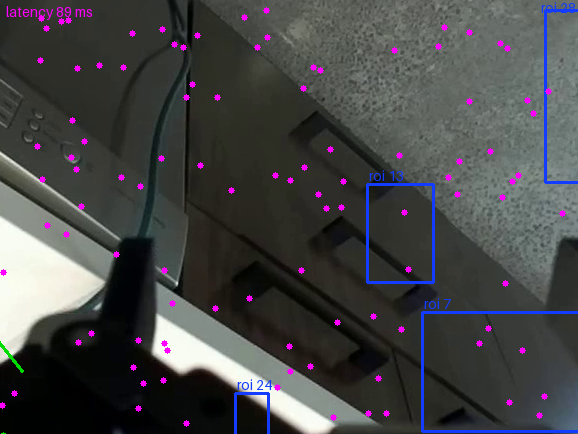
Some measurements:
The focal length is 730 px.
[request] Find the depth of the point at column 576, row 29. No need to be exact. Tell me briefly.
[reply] Looks like 145 centimetres.
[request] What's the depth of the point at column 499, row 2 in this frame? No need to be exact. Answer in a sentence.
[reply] The camera is 139 centimetres from the point at column 499, row 2.
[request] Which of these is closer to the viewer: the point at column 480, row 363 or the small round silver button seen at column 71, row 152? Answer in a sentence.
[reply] The closer one is the small round silver button seen at column 71, row 152.
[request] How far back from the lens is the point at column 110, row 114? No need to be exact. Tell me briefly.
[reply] Close to 76 centimetres.
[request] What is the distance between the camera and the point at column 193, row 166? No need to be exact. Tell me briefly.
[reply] Close to 85 centimetres.
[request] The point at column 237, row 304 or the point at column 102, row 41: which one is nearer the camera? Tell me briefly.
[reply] the point at column 237, row 304
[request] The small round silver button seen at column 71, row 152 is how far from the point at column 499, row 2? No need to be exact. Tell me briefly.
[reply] About 101 centimetres apart.
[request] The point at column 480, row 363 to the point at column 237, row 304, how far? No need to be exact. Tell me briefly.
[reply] Estimated: 61 centimetres.
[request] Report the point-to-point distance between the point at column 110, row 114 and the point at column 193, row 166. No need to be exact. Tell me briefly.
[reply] Roughly 12 centimetres in a straight line.
